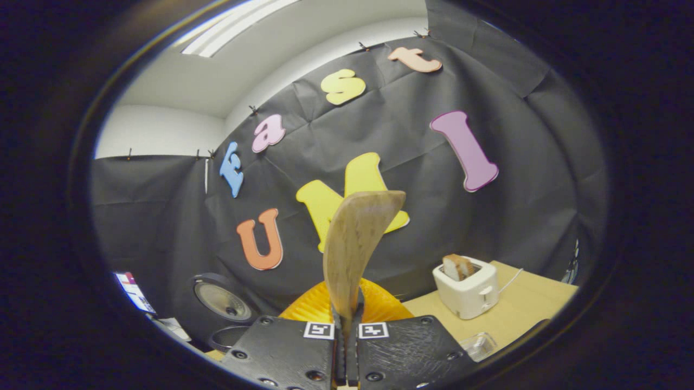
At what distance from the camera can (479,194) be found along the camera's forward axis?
1.499 feet

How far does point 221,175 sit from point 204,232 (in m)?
0.423

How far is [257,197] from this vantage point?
0.802 meters

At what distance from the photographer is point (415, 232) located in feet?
1.777

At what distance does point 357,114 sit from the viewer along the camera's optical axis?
0.605m

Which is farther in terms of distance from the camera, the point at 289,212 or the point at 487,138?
the point at 289,212

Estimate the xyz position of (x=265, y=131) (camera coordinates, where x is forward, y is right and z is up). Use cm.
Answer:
(77.3, -40.7, 46.8)

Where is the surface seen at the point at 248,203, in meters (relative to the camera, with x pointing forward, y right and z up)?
(0.824, -0.498, 0.045)

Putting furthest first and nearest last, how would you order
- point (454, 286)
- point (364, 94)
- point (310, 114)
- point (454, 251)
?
point (310, 114), point (364, 94), point (454, 251), point (454, 286)

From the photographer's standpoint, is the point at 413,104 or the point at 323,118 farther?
the point at 323,118

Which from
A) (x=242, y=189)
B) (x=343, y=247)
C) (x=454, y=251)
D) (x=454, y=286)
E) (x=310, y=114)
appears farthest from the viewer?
(x=242, y=189)

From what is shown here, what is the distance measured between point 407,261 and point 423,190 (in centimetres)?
27.1

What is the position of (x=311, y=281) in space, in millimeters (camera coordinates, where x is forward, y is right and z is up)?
(669, -136, -327)

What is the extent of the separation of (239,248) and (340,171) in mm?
722

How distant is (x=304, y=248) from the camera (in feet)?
2.270

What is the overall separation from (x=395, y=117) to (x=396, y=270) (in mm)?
620

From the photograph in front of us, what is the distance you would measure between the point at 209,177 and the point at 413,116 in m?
1.303

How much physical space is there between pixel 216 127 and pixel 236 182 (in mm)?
1258

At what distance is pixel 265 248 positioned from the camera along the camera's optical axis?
0.765 meters

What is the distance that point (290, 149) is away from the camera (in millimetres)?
727

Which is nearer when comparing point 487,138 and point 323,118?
point 487,138

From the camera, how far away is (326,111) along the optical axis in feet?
2.158

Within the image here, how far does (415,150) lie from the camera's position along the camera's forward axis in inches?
20.92
